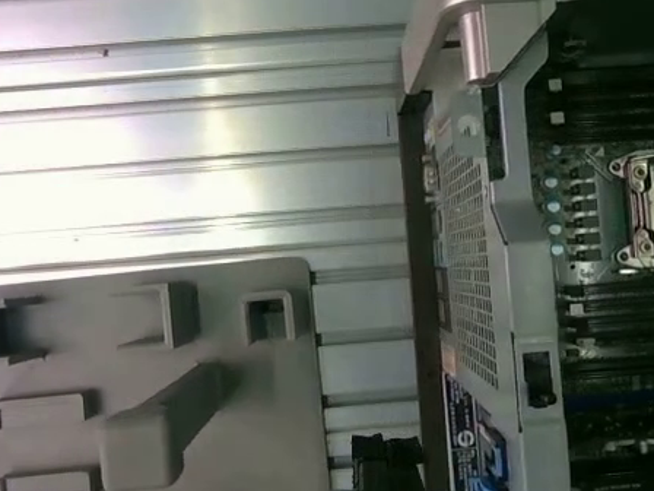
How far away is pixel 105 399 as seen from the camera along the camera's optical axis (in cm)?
36.6

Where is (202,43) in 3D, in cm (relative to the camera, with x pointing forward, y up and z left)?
(38.0, 13.3, 8.2)

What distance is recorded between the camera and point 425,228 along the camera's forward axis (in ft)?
1.160

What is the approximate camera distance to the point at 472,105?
0.221m

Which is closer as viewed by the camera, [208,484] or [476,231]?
[476,231]

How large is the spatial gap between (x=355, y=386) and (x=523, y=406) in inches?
7.05

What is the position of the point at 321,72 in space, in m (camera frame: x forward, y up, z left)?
(0.377, 0.113, 0.003)

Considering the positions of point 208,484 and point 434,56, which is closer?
point 434,56

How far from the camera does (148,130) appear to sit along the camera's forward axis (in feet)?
1.244

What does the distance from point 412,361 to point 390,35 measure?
212 mm

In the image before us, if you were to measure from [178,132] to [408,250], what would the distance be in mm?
167

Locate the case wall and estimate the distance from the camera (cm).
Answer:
(469, 250), 26.2 cm

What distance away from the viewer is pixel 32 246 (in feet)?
1.245

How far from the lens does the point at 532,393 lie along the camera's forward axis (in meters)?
0.202

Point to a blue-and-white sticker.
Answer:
(476,450)

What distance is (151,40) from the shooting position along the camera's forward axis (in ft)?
1.250

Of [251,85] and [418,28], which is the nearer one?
[418,28]

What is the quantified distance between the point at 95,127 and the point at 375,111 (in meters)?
0.183

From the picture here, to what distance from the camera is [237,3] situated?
38.0cm
